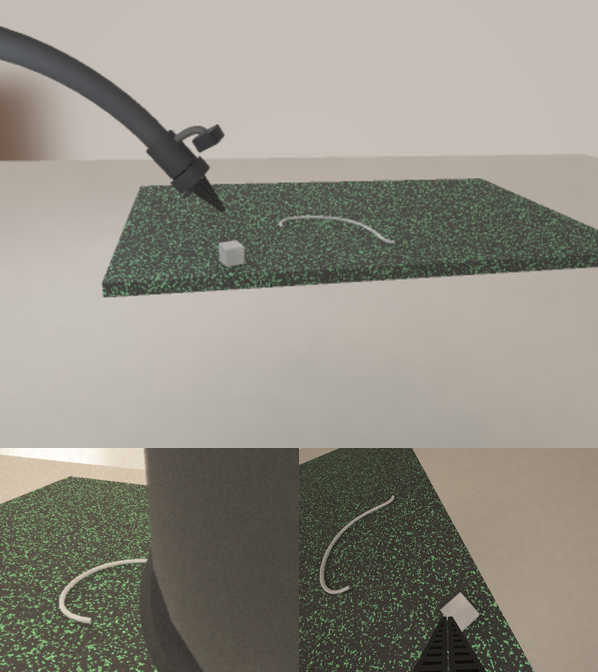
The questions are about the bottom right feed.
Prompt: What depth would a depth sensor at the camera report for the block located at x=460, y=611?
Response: 17.3 centimeters

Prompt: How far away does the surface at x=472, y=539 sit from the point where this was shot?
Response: 113.6 centimeters

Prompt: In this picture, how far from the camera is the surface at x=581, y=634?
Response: 73.1 centimeters

